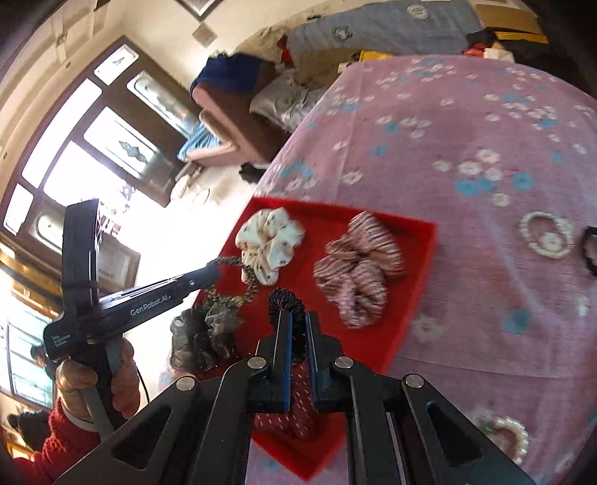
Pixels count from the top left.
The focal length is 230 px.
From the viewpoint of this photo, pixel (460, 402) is 0.1 m away.
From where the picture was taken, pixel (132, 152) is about 2.4 m away.
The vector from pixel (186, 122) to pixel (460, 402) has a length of 3.9 m.
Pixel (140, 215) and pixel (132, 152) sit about 1.0 m from each other.
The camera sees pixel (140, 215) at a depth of 3.0 m.
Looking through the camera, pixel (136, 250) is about 2.8 m away.
